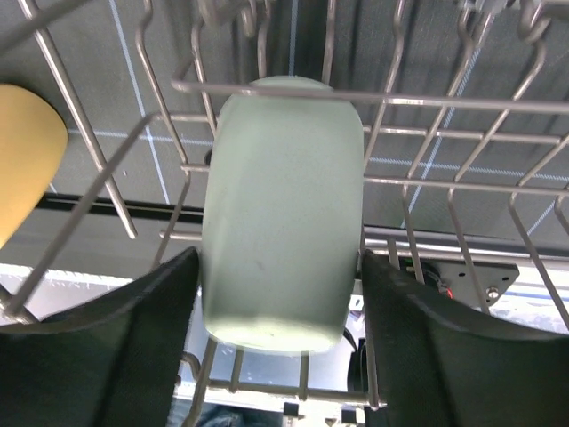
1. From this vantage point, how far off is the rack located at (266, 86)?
Roughly 14.0 cm from the viewpoint.
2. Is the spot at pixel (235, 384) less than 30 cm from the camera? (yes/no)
Yes
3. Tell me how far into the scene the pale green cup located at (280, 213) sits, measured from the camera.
12.6 cm, roughly.
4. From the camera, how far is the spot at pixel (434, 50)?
It's 19.6 cm away.
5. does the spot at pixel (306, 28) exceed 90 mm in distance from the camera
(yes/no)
Yes
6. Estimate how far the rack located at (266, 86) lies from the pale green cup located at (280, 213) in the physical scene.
Just about 5.3 cm.
